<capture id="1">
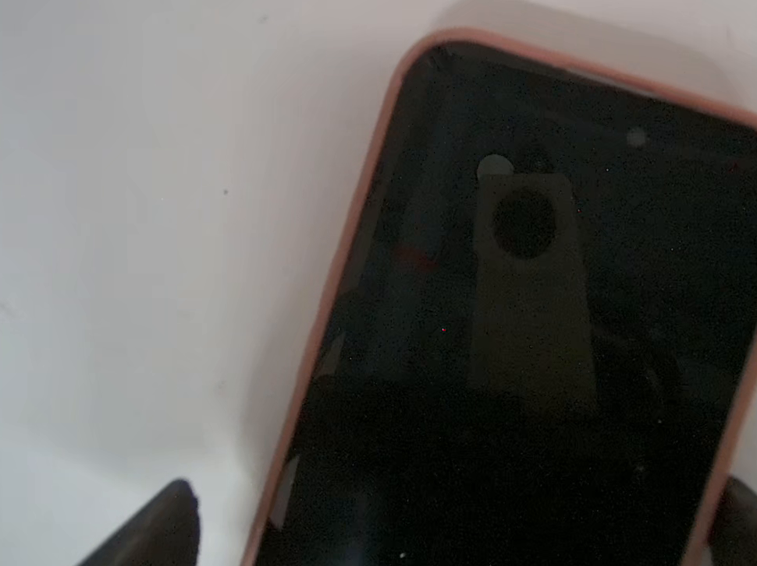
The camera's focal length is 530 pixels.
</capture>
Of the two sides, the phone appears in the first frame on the right.
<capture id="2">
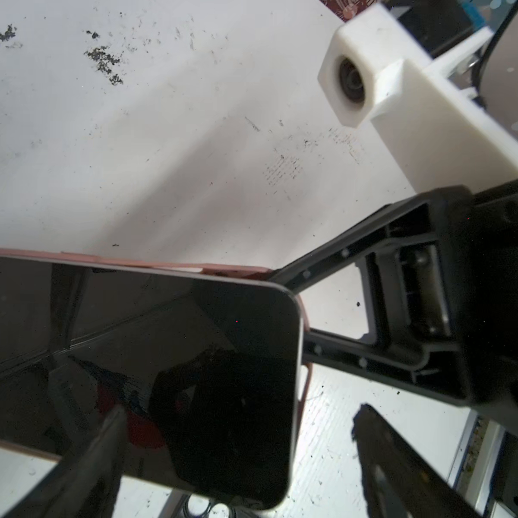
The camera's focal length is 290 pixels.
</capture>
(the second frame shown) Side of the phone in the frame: left.
